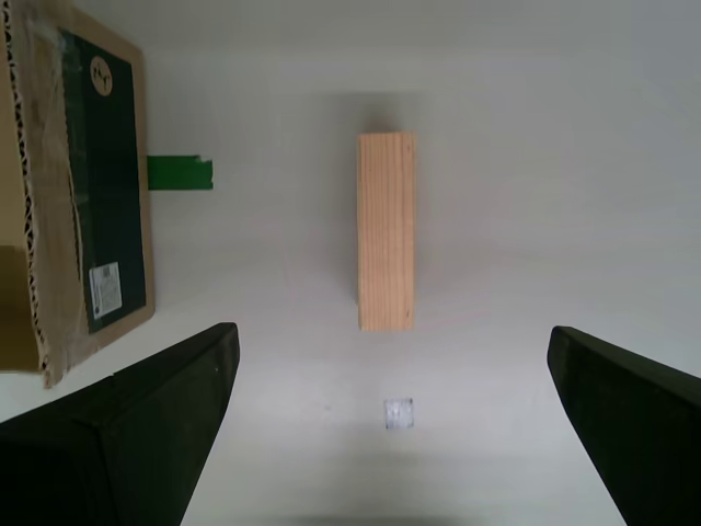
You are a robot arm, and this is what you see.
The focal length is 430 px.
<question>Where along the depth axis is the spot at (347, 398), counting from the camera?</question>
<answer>35.2cm</answer>
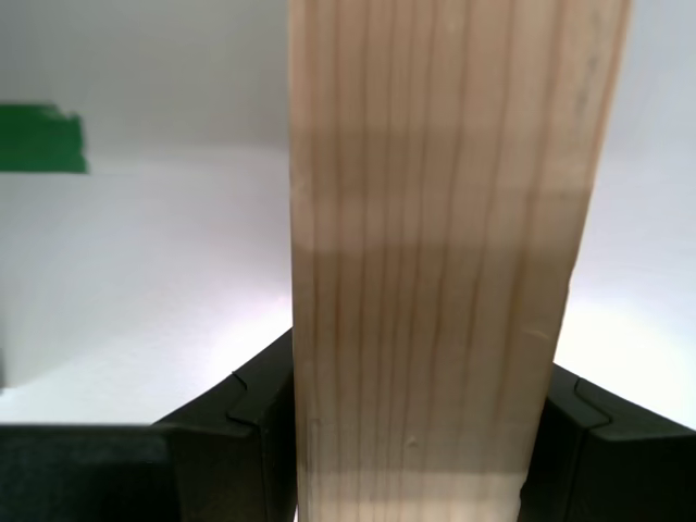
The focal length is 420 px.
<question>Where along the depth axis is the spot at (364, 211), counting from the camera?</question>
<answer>5.8cm</answer>
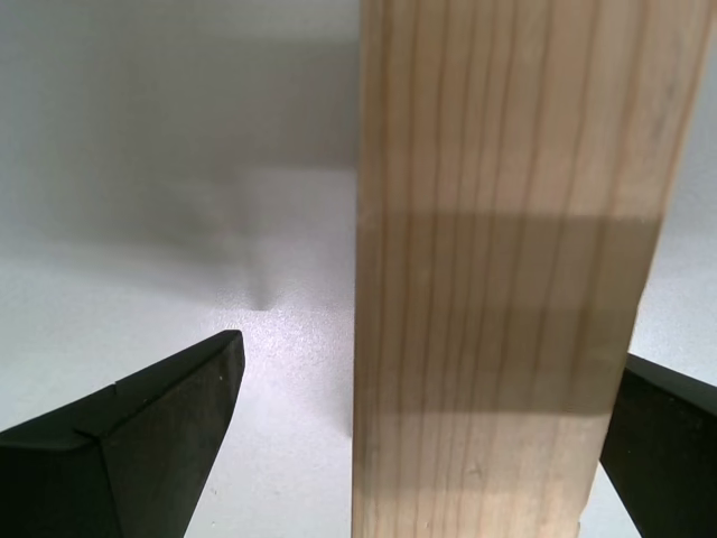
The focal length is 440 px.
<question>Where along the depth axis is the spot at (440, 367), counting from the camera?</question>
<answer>5.8cm</answer>
